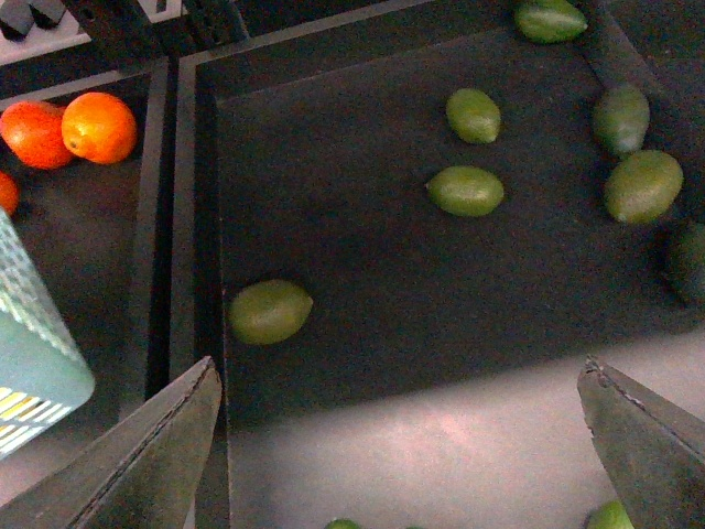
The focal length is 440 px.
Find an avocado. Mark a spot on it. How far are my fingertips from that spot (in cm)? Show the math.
Where the fingertips would meet: at (387, 368), depth ≈ 10.0 cm
Avocado: at (270, 312), depth ≈ 42.6 cm
Ahead = object depth - fingertip depth = 42.6 - 10.0 = 32.6 cm
Right of the fingertips ≈ -8.8 cm
Down from the fingertips ≈ 1.9 cm
Distance = sqrt(ahead^2 + right^2 + down^2) = sqrt(32.6^2 + (-8.8)^2 + 1.9^2) = 33.8 cm
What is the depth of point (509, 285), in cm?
45.5
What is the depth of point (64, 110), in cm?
60.6
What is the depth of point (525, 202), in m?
0.50
